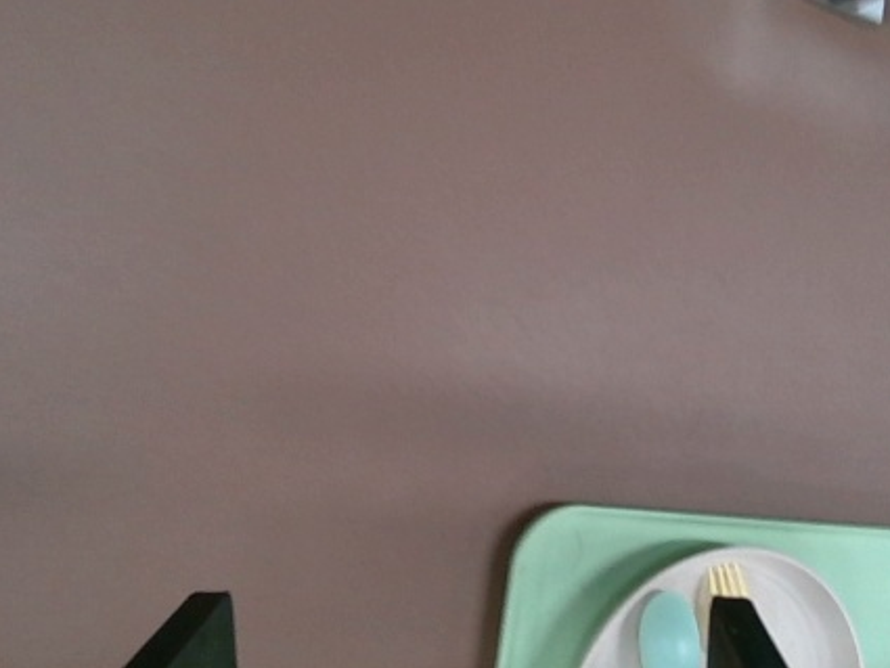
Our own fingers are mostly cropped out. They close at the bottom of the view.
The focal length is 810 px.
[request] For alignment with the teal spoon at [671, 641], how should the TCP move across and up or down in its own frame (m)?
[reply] right by 0.088 m and down by 0.117 m
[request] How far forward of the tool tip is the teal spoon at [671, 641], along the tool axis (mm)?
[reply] ~251 mm
